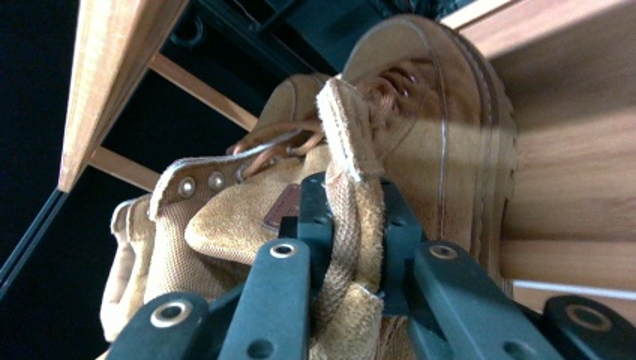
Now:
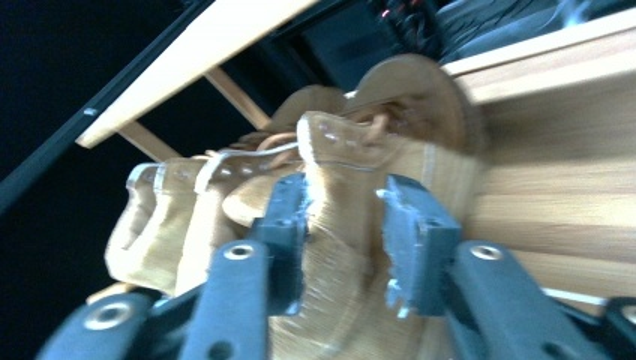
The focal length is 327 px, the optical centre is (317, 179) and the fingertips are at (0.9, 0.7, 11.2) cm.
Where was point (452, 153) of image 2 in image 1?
[473, 126]
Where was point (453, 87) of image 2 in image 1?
[459, 42]
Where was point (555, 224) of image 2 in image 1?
[622, 199]
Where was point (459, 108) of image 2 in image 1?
[472, 66]
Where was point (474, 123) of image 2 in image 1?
[489, 85]
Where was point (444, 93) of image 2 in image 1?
[450, 51]
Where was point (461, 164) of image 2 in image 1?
[485, 137]
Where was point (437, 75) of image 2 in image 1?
[438, 32]
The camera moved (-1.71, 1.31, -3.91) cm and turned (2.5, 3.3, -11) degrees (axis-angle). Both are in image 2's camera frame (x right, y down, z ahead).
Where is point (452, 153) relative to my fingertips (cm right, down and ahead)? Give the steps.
Same point in image 1: (473, 126)
Lens distortion: small
With the camera's turn undone = (473, 126) rotated by (-2.5, -3.3, 11) degrees = (456, 170)
Parallax in y = 170 - 153 = 17 px
Pixels from centre = 170 - 179 = -9 px
Depth = (focal length · move down - pixels from centre · move ahead) / parallax = (327 · 1.31 - (-9) · (-3.91)) / 17 = (428.37 - 35.19) / 17 = 393.18 / 17 = 23.1 cm
Right of the camera = (x - centre x) · depth / focal length = (452 - 317) · 23.1 / 327 = 9.5 cm
Down from the camera = (y - centre y) · depth / focal length = (153 - 179) · 23.1 / 327 = -1.8 cm
Offset = (right, down, depth) - fingertips = (9.5, -1.8, 23.1) - (0.9, 0.7, 11.2) = (8.6, -2.5, 11.9) cm
If I closed now, would that point be between the fingertips? no
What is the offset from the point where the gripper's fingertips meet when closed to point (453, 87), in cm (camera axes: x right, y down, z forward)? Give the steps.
Same point in image 1: (459, 42)
Lens distortion: small
With the camera's turn undone = (459, 42) rotated by (-2.5, -3.3, 11) degrees = (456, 88)
Parallax in x = 456 - 453 = 3 px, too small to triangulate
Depth ≈ 22.9 cm
Right of the camera = (x - centre x) · depth / focal length = (453 - 317) · 22.9 / 327 = 9.5 cm
Down from the camera = (y - centre y) · depth / focal length = (87 - 179) · 22.9 / 327 = -6.4 cm
Offset = (right, down, depth) - fingertips = (9.5, -6.4, 22.9) - (0.9, 0.7, 11.2) = (8.6, -7.1, 11.7) cm
If I closed now, would that point be between the fingertips? no
